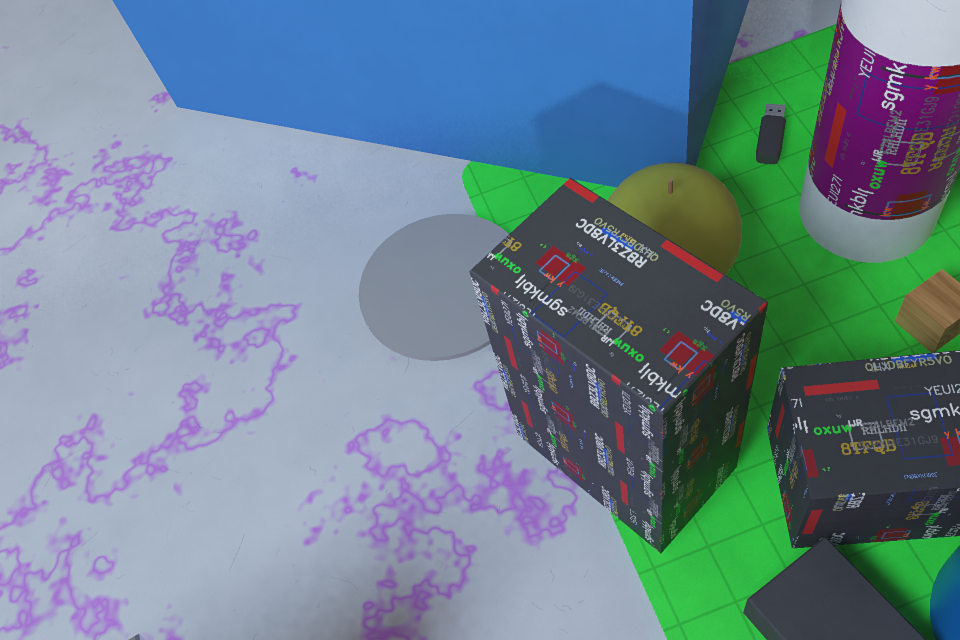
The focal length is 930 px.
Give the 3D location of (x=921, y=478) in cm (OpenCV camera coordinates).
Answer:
(18.7, 6.7, 39.7)

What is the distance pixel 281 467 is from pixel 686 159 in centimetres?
29.3

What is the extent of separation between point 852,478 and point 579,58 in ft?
0.846

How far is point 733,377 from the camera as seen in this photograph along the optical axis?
1.226 ft

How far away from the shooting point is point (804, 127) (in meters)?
0.592

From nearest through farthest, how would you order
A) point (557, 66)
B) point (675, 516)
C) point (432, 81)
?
point (675, 516)
point (557, 66)
point (432, 81)

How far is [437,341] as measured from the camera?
547 millimetres

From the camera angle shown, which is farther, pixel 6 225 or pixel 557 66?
pixel 6 225

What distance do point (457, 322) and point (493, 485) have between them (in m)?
0.103

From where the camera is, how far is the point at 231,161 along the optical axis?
2.167 ft

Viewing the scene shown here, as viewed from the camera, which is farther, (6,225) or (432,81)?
(6,225)

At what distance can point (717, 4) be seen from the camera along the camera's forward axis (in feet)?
1.720

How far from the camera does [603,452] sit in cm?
41.6

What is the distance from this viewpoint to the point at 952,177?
486 mm

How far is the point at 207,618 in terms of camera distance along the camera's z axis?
0.489 metres

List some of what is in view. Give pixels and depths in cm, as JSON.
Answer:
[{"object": "block", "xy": [932, 311], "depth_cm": 48.3}, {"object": "plug", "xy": [771, 134], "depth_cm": 58.1}]

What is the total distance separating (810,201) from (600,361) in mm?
250

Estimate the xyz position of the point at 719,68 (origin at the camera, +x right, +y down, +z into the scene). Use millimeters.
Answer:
(152, -159, 592)
